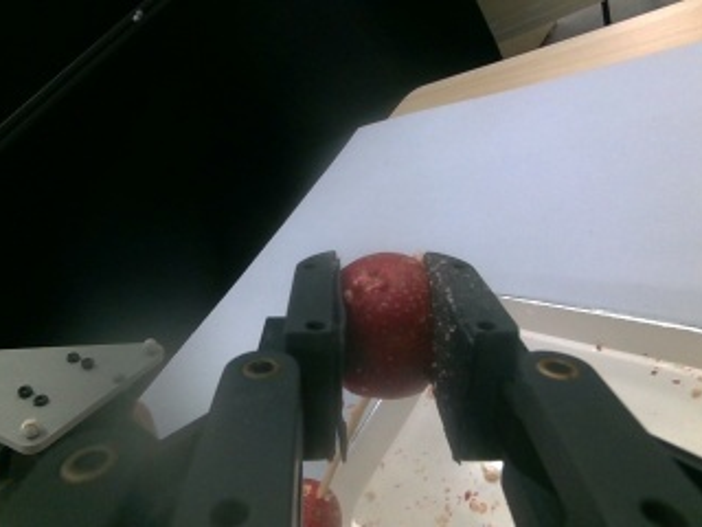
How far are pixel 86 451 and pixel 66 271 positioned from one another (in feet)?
3.592

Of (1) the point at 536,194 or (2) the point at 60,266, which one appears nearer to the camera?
(1) the point at 536,194

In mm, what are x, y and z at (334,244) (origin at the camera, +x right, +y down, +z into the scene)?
(-16, -17, 448)

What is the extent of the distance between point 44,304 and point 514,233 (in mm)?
1017

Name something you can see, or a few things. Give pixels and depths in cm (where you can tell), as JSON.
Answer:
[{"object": "whole red fruit", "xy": [385, 323], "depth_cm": 9.9}, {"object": "stick", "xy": [352, 429]}]

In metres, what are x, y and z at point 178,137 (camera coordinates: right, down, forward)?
(-0.387, -0.283, 1.058)

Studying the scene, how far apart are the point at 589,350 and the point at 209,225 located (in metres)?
1.000

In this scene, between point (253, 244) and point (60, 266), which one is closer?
point (60, 266)

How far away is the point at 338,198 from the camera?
514 millimetres

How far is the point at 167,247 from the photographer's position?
42.25 inches

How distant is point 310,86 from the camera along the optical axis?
1.146 meters

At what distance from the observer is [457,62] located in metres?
1.290

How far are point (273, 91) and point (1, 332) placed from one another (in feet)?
2.576

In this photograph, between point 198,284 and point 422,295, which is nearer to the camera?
point 422,295

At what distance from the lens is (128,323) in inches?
41.53

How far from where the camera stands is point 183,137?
41.78 inches

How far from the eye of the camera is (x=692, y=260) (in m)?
0.215

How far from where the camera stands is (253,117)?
3.643 ft
